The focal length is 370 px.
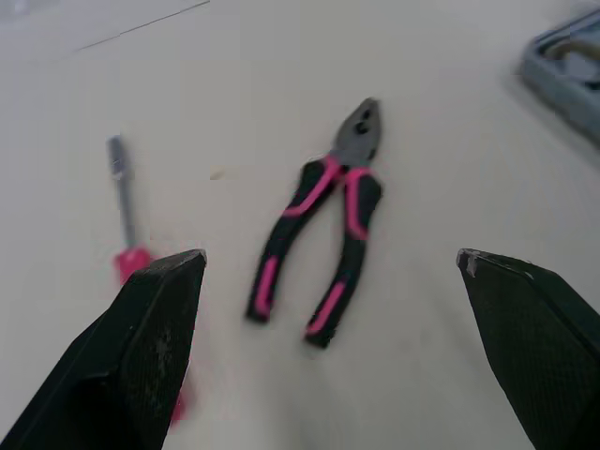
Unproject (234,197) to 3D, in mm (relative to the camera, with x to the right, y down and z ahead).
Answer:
(-40, -17, 215)

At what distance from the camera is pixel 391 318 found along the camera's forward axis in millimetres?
180

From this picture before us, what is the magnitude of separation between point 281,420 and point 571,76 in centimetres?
26.4

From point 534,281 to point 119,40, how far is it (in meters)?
0.33

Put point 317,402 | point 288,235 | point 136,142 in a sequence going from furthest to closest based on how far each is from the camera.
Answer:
point 136,142 > point 288,235 > point 317,402

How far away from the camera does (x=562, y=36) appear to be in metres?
0.24

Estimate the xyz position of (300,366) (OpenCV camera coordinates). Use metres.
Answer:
(-0.002, 0.066, 0.173)

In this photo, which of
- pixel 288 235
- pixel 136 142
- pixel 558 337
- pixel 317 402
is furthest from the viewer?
pixel 136 142

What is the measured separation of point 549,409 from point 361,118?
7.19 inches

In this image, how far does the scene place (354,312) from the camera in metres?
0.18

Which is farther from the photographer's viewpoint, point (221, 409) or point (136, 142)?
point (136, 142)

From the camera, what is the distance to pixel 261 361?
175mm

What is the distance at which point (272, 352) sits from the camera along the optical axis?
0.579ft

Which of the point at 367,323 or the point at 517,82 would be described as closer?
the point at 367,323

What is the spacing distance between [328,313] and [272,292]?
0.098ft

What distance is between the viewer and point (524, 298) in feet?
0.24

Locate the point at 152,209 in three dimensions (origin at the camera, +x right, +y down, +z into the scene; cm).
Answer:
(-8.9, -1.0, 21.4)

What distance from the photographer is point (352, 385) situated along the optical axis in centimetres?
16.8

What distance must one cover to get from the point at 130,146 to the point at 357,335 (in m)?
0.18

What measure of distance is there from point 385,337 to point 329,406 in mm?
41

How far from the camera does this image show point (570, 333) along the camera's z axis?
62mm

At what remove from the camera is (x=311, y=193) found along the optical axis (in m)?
0.20

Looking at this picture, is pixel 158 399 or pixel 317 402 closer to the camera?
pixel 158 399
